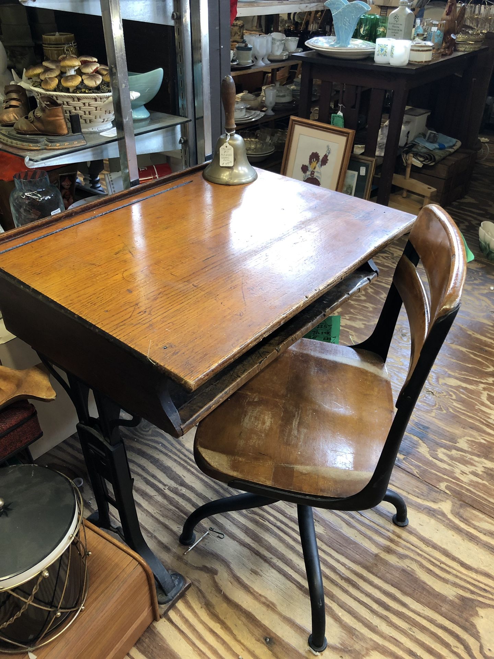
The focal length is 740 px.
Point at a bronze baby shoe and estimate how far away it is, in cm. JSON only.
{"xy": [43, 119], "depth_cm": 189.6}
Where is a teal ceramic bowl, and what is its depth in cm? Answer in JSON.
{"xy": [144, 90], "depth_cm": 205.3}
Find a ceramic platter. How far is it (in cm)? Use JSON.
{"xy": [340, 50], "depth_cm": 327.1}
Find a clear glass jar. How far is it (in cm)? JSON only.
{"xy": [33, 197], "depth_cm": 198.0}
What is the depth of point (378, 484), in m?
1.543
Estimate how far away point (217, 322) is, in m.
1.441
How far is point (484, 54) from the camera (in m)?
3.833
